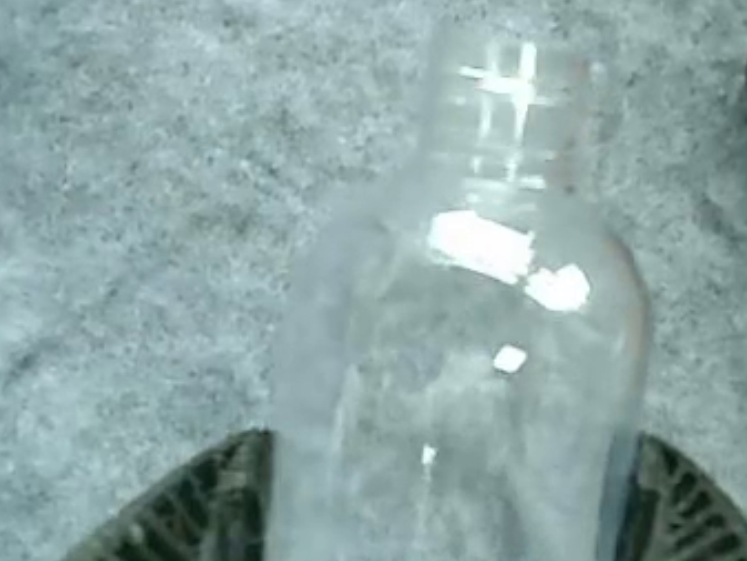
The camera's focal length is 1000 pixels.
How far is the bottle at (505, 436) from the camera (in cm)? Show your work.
Real span ~ 4.4 cm
Edge pixels: (275, 407), (631, 452)
Span in pixels = sqrt((631 - 275)**2 + (452 - 407)**2) = 359 px
Distance from the camera = focal length * real span / span in pixels = 1000 * 4.4 / 359 = 12.3 cm
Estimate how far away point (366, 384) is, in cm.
12.1
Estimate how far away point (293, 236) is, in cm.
18.1
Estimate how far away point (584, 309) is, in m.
0.121
